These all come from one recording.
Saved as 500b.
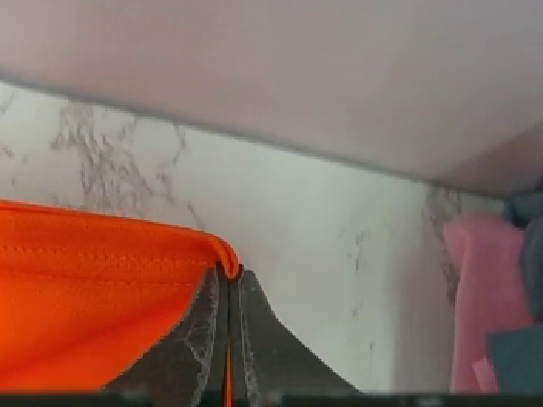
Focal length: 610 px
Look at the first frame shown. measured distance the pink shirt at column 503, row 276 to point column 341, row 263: 6.6 centimetres
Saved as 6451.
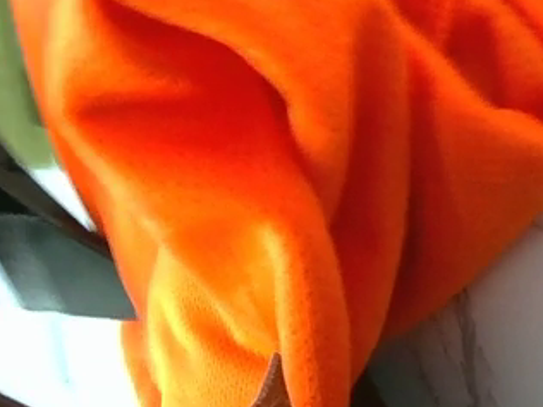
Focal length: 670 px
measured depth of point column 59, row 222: 25.9 centimetres
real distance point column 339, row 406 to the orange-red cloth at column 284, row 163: 3.5 centimetres
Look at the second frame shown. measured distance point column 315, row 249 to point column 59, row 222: 18.8 centimetres
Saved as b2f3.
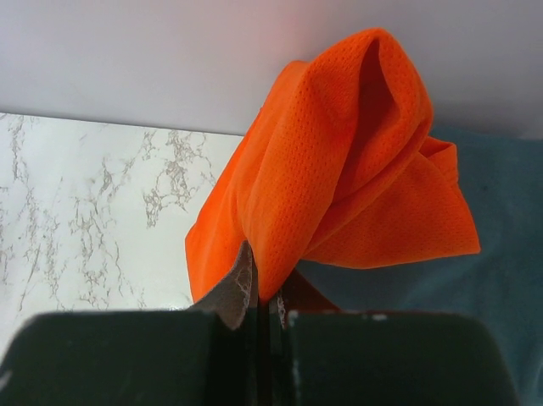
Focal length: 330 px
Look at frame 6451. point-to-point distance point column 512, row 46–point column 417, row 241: 3.1 centimetres
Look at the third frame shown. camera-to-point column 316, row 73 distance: 9.4 centimetres
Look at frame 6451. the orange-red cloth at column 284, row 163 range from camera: 9.3 centimetres
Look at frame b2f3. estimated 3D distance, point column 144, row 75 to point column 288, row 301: 32.7 centimetres
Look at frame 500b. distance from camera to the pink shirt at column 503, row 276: 23.4 centimetres
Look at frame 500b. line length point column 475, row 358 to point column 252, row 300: 14.8 centimetres
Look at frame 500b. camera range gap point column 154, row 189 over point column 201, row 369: 16.9 centimetres
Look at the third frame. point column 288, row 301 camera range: 8.3 centimetres
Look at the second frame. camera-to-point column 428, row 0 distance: 9.2 centimetres
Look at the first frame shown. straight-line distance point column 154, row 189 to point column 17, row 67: 7.6 centimetres
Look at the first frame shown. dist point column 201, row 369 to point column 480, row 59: 14.7 centimetres
